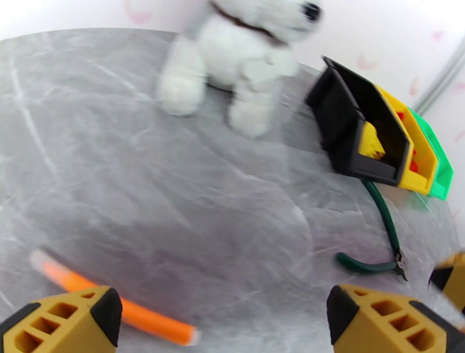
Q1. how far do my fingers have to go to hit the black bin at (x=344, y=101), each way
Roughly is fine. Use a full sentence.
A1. To touch the black bin at (x=344, y=101), the robot must shift its gripper 6 in right, 2 in up and 9 in forward.

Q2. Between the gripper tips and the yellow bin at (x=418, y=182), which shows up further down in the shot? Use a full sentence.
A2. In the shot, the gripper tips appear further down.

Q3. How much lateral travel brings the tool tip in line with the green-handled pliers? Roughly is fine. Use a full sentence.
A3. Laterally, the green-handled pliers lie away from the gripper tips by 5 in right.

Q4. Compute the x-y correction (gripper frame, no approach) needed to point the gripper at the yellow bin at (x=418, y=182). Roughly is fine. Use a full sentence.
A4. To center the yellow bin at (x=418, y=182) on the tool axis, the gripper moves 12 in right and 2 in down.

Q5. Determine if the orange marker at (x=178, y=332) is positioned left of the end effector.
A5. yes

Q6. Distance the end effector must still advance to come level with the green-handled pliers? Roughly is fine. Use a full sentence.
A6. The approach depth from the fingertips to the green-handled pliers is about 4 in.

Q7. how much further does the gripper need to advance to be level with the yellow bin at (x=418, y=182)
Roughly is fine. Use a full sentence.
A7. In the pointing direction, the distance still to close between the jaws and the yellow bin at (x=418, y=182) is 8 in.

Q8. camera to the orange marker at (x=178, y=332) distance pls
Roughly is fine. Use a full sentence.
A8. The orange marker at (x=178, y=332) appears at a camera distance of 5 in.

